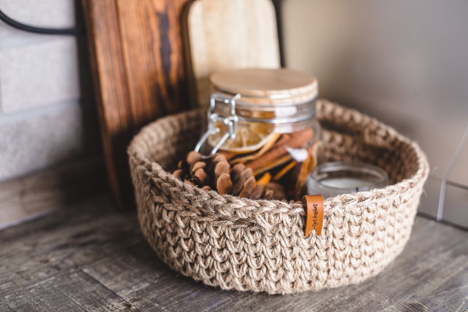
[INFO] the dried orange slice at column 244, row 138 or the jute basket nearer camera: jute basket
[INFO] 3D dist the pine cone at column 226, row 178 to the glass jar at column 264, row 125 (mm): 68
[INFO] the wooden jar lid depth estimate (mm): 656
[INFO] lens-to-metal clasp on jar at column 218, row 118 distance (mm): 659
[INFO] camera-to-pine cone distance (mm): 616
